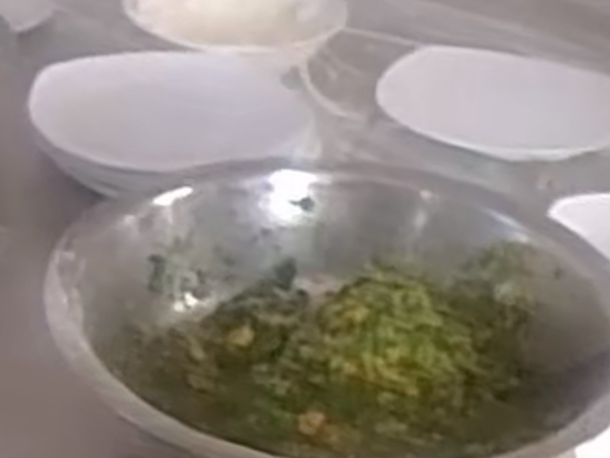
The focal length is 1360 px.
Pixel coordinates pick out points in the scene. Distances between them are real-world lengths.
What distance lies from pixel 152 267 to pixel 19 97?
0.234 metres

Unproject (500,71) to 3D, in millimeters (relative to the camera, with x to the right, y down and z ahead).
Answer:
(155, -126, 1099)

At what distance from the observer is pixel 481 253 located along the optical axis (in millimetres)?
779

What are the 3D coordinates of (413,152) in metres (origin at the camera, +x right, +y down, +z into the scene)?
(0.079, -0.056, 1.006)

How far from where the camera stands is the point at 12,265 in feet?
2.798

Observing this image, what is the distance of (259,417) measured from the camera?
648 mm

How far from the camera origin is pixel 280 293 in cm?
79.3

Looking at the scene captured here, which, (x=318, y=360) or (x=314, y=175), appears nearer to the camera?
(x=318, y=360)

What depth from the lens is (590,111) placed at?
3.469ft

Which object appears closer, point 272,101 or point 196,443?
point 196,443

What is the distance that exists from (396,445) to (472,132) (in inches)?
17.23

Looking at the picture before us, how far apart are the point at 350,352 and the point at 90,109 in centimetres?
37.7

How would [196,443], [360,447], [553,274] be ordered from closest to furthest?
[196,443]
[360,447]
[553,274]

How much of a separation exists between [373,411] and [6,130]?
395 millimetres

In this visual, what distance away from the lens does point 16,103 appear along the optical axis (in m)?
0.925

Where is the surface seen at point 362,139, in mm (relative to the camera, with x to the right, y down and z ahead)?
(42, -66, 1008)

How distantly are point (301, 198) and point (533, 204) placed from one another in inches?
9.25

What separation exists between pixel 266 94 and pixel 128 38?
204 millimetres

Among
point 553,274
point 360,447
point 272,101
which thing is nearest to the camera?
point 360,447

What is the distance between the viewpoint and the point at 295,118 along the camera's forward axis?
1.003 meters

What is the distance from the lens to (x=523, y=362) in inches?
29.22

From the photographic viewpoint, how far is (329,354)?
657 mm

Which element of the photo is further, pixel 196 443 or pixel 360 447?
pixel 360 447
